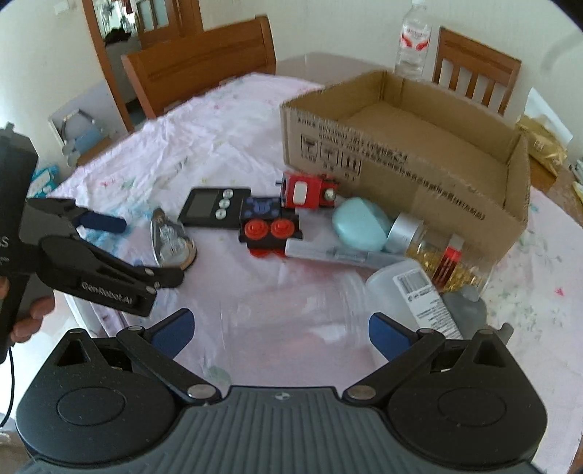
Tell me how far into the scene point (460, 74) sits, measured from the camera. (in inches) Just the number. 31.9
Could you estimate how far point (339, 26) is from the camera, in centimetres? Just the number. 102.9
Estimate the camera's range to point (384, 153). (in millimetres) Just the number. 202
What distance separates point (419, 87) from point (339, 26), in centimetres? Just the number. 115.2
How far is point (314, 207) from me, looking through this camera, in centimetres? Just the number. 23.1
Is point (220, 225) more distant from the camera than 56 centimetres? No.
